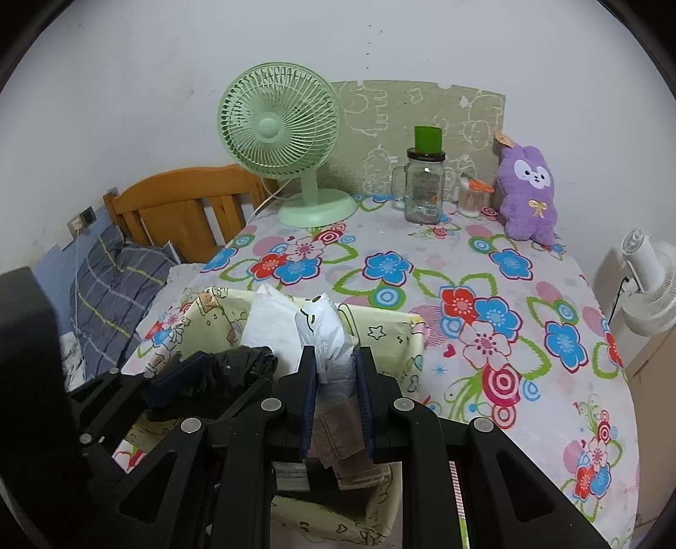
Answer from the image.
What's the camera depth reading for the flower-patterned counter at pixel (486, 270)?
36.2 cm
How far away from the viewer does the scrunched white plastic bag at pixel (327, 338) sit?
12.0 cm
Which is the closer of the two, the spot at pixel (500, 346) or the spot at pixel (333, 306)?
the spot at pixel (333, 306)
